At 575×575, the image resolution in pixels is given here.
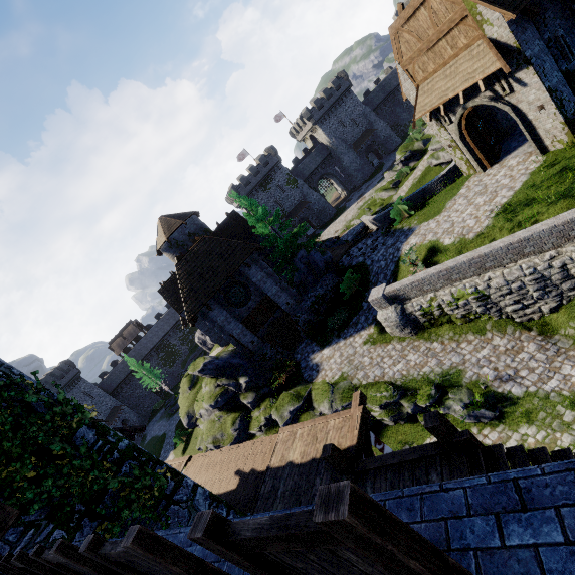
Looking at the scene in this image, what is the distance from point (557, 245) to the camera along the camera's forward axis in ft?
39.1

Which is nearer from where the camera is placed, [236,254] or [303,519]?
[303,519]

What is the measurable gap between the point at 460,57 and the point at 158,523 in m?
20.7

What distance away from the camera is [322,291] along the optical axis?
24.1 m

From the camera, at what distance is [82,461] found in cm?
802

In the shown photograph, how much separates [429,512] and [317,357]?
19368 millimetres

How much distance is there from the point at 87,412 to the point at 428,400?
1305 cm

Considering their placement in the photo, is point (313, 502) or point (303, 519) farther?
point (313, 502)

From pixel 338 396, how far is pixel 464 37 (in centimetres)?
1793

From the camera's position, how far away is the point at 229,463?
13845mm

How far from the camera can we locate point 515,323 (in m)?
14.1

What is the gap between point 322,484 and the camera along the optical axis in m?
8.99

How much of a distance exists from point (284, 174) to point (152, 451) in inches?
1937

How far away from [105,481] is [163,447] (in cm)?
3685

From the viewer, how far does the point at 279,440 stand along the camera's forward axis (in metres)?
12.0

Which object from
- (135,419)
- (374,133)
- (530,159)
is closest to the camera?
(530,159)

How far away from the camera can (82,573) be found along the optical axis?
4.05m

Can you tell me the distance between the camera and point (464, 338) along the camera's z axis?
50.6 ft

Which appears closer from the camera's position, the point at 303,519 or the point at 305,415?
the point at 303,519

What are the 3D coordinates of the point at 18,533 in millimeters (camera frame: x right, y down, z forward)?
(-5613, 5138, 6846)

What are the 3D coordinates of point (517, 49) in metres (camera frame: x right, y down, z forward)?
(9.05, -9.36, 12.48)

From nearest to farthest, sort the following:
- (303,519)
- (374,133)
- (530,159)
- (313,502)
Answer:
(303,519) < (313,502) < (530,159) < (374,133)

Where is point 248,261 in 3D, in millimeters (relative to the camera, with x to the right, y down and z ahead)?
(-2707, -1819, 22840)
